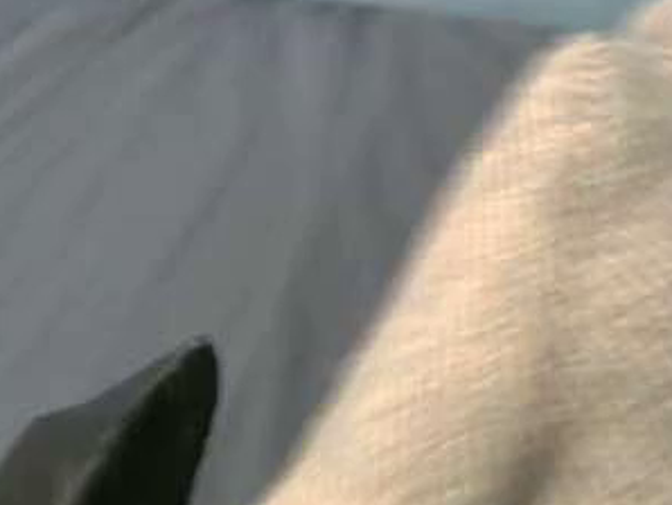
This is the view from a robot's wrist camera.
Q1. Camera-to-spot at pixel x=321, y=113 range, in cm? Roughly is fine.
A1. That's 63 centimetres.

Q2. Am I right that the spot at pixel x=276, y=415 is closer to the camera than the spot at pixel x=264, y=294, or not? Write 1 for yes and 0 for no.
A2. 1

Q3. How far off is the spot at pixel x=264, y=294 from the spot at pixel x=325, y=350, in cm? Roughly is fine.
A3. Approximately 7 centimetres.

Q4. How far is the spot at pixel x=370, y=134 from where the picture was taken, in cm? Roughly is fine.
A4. Estimated at 59 centimetres.

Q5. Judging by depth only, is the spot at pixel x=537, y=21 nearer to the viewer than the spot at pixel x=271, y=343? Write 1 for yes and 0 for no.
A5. 0

